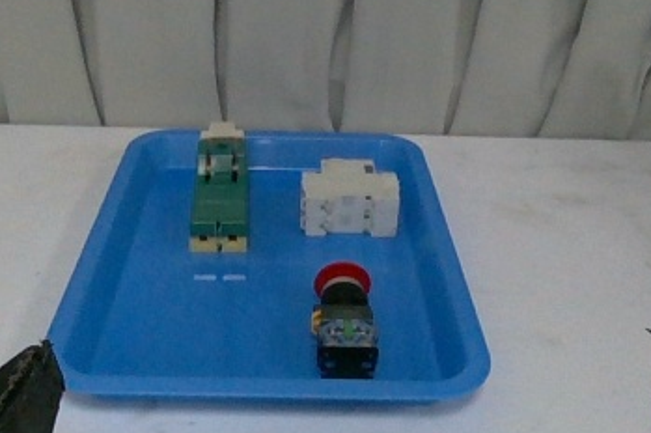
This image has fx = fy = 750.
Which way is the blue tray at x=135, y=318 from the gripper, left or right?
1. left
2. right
1. left
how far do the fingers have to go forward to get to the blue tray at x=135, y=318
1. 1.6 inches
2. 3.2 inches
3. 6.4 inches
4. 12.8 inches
4. 12.8 inches
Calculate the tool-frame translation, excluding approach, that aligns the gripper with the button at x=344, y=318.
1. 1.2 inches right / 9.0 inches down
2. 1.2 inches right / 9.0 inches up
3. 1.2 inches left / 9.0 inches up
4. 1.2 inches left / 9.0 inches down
1. 1.2 inches right / 9.0 inches down
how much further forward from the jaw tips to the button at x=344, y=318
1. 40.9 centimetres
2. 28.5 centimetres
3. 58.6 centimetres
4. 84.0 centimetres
2. 28.5 centimetres
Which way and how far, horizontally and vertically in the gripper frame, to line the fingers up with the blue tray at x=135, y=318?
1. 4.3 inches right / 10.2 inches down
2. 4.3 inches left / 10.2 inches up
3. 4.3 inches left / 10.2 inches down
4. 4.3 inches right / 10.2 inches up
3. 4.3 inches left / 10.2 inches down
